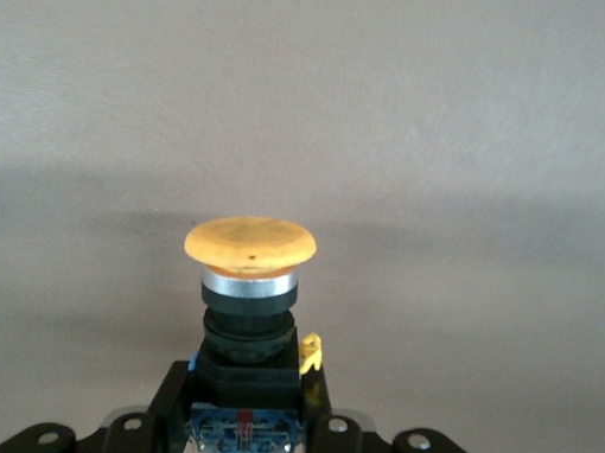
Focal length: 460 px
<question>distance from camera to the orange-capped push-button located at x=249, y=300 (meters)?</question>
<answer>Roughly 0.133 metres.</answer>
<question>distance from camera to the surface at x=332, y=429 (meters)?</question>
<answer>Roughly 0.115 metres.</answer>
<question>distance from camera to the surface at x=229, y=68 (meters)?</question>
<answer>Roughly 0.204 metres.</answer>
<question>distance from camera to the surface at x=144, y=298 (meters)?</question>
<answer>Roughly 0.214 metres.</answer>
